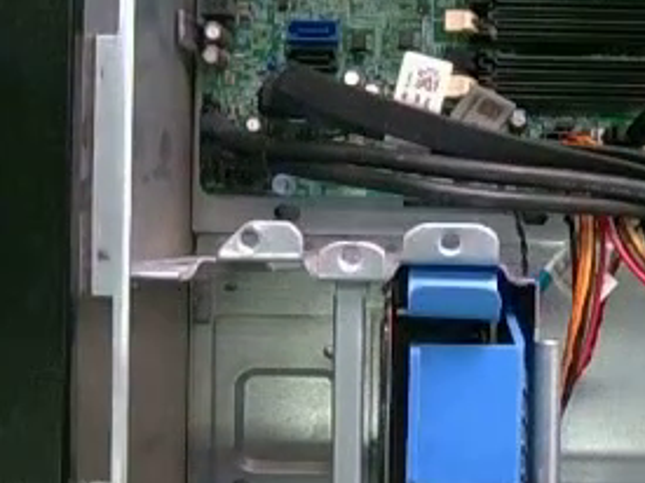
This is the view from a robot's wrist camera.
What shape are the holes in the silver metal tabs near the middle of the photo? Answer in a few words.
Round
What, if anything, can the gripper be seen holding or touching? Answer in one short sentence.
The gripper can't be seen holding or touching anything.
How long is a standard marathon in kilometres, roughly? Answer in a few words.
About 42.2 kilometres
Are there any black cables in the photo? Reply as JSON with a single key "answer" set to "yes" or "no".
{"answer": "yes"}
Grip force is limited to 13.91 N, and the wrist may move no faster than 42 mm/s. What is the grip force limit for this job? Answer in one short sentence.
The grip force limit is 13.91 N.
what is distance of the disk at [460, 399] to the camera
165 mm
